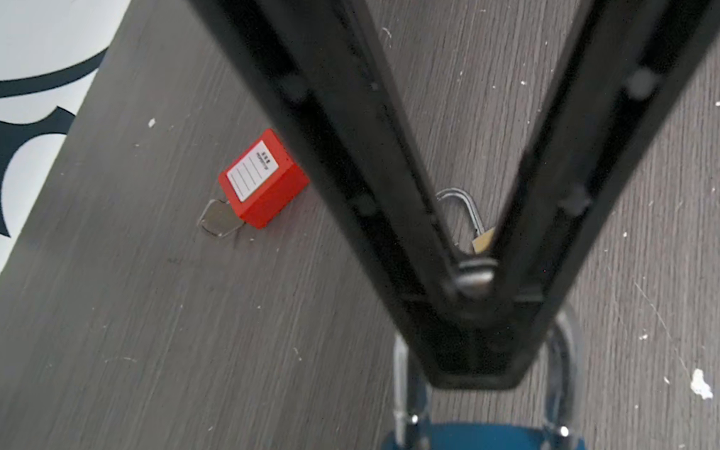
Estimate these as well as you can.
Estimate depth: point (661, 368). No need to be exact.
Answer: 17 cm
Distance of point (661, 368) relative to point (228, 412)? No need to be exact.
Answer: 23 cm
Answer this for the image: point (223, 274) closer to the camera than point (28, 11)?
Answer: yes
Could you estimate how far point (643, 287) is from the camera? No need to be exact.
Answer: 19 cm
So how far away from us is point (228, 412) in this picture? No need to be exact.
Answer: 29 cm
